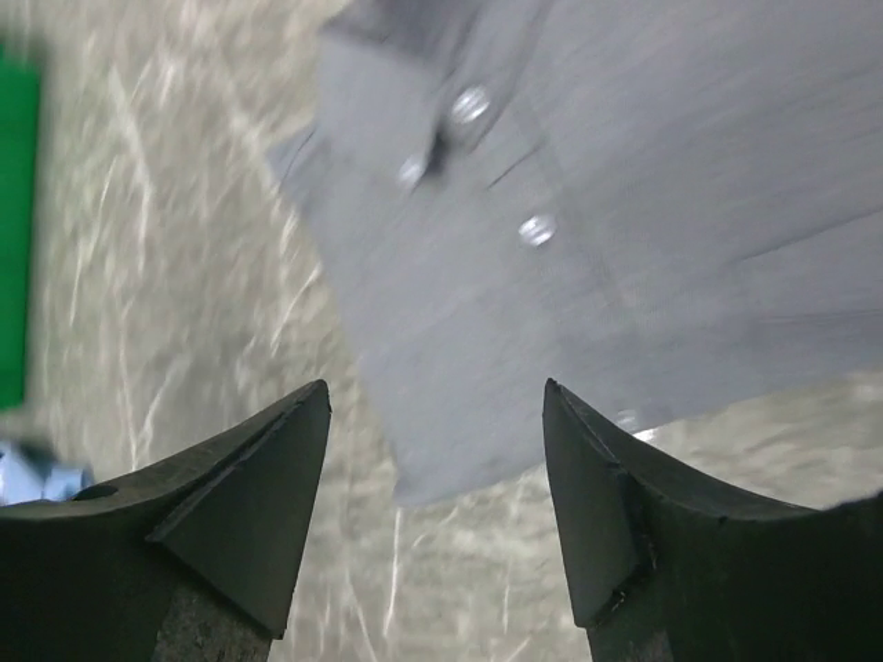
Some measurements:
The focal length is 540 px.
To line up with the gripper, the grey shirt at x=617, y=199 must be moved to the left in this image.
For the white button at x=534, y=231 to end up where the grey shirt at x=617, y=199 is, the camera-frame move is 1.1 inches to the right, 0.3 inches up and 0.8 inches back.
